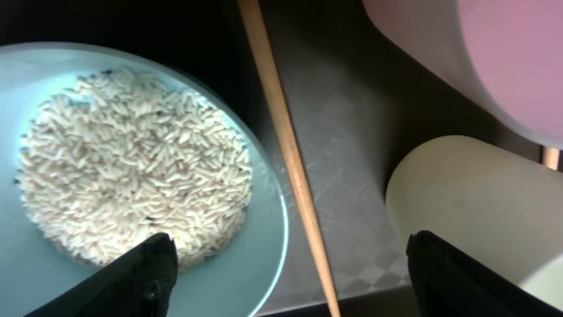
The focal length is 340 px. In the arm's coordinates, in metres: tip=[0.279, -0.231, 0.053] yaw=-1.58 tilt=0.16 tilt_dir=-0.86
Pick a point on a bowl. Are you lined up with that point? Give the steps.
Bowl: pixel (14, 271)
Where the gripper would land: (274, 178)
Error right in the image ~ -0.100 m
Error up in the image ~ -0.028 m
Image right, in the arm's axes = (cos(yaw), sin(yaw)) = (cos(-1.58), sin(-1.58)) = (-0.009, -1.000)
Image up, in the arm's axes = (-sin(yaw), cos(yaw)) = (1.000, -0.009)
Move = error right * image right + error up * image up = -0.100 * (-0.009, -1.000) + (-0.028) * (1.000, -0.009) = (-0.027, 0.100) m
Goal = tip + move = (0.279, -0.231) + (-0.027, 0.100) = (0.252, -0.131) m
Distance to move = sqrt((-0.027)**2 + 0.100**2) = 0.104 m
Lined up (within 0.02 m)? 0.104 >= 0.02, so no
